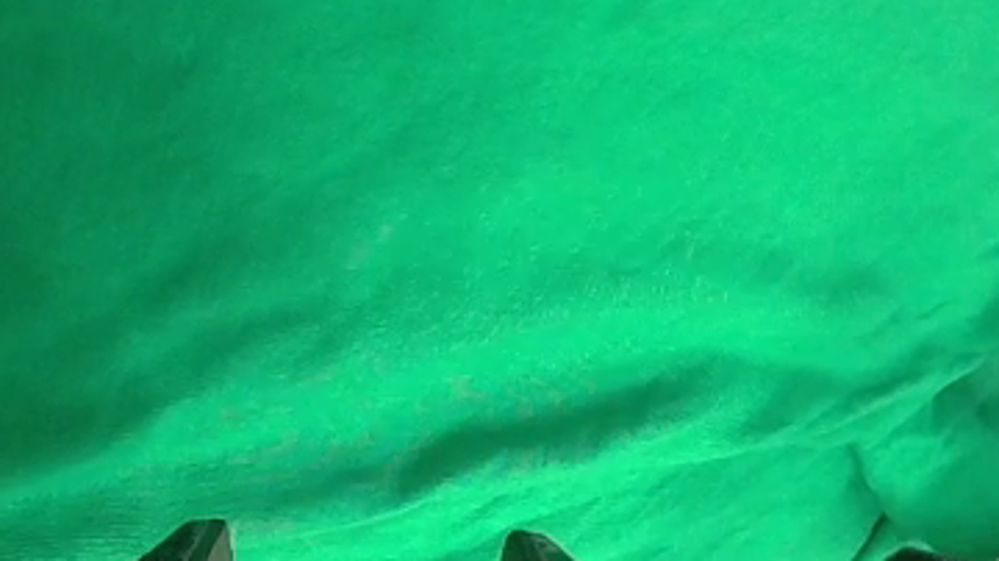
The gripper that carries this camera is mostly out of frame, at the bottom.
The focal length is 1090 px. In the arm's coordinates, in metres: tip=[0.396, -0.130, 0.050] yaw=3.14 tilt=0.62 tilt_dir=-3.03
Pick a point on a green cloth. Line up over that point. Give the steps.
Green cloth: pixel (37, 148)
Where the gripper would land: (247, 410)
Error right in the picture ≈ -0.021 m
Error up in the picture ≈ 0.054 m
Picture right, in the arm's axes = (cos(yaw), sin(yaw)) = (cos(3.14), sin(3.14)) = (-1.000, 0.002)
Picture up, in the arm's axes = (-sin(yaw), cos(yaw)) = (-0.002, -1.000)
Move = error right × picture right + error up × picture up = -0.021 × (-1.000, 0.002) + 0.054 × (-0.002, -1.000) = (0.021, -0.054) m
New position = tip + move = (0.396, -0.130) + (0.021, -0.054) = (0.417, -0.184) m
Length of the move = √(0.021² + (-0.054)²) = 0.058 m
Lined up already (within 0.02 m)? 0.058 ≥ 0.02, so no
